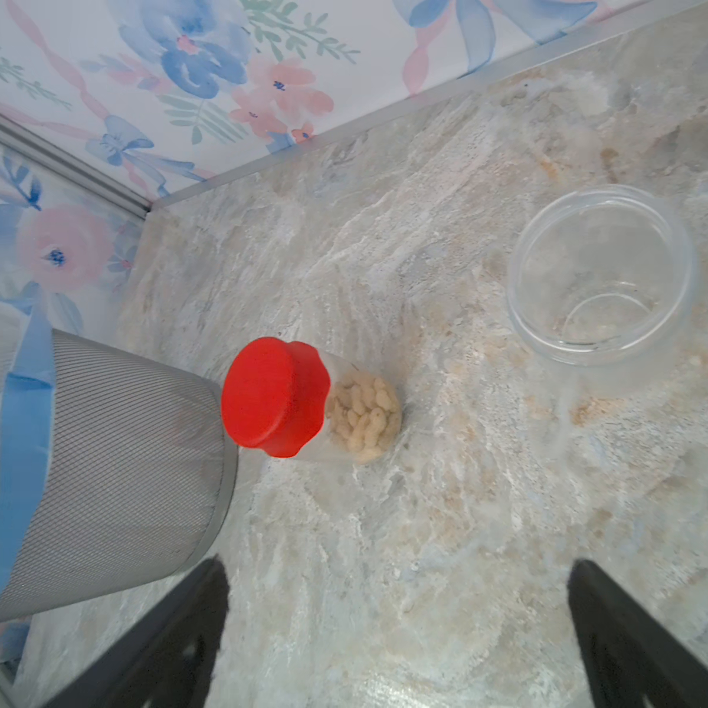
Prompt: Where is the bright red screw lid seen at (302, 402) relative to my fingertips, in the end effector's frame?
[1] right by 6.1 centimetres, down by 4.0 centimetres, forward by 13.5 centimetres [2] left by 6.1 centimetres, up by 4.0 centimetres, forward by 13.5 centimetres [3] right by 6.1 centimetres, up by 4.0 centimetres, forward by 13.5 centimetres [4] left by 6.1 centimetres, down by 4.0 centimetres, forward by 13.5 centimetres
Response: 4

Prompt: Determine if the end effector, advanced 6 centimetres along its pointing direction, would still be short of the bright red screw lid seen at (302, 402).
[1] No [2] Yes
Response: 2

